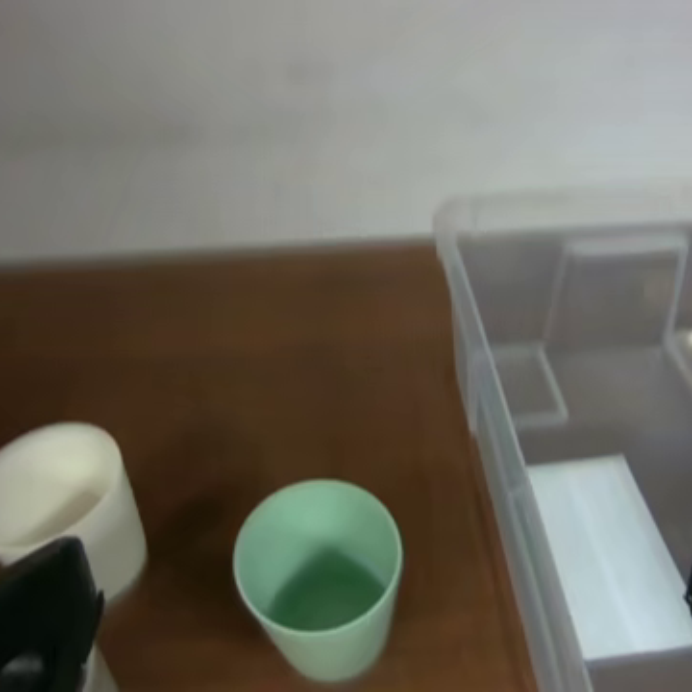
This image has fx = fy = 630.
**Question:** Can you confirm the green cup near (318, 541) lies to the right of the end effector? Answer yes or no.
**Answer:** no

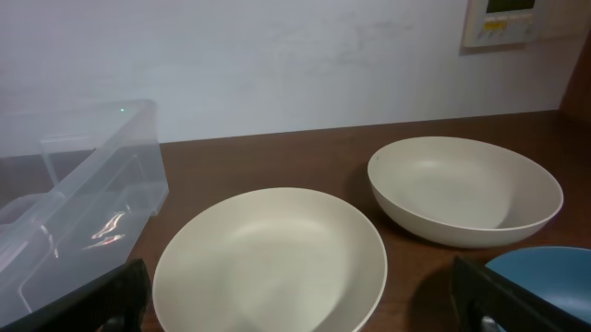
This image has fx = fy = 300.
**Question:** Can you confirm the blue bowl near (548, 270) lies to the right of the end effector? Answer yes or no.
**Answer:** yes

